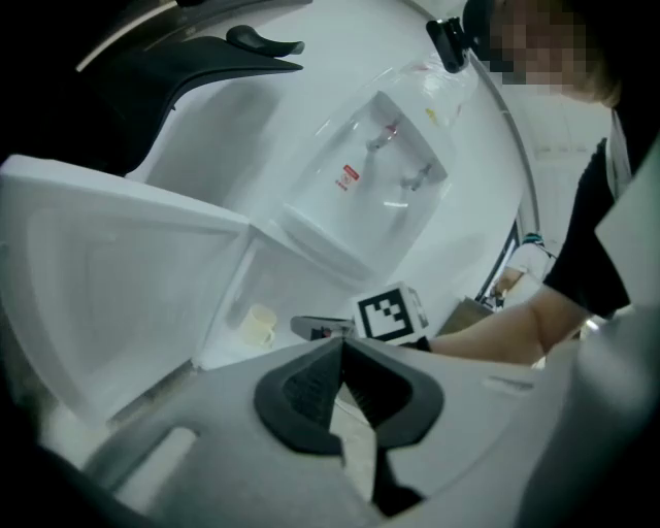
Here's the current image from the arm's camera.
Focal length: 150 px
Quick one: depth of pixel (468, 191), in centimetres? 84.6
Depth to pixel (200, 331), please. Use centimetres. 23.8
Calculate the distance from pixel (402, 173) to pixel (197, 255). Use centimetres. 37.8
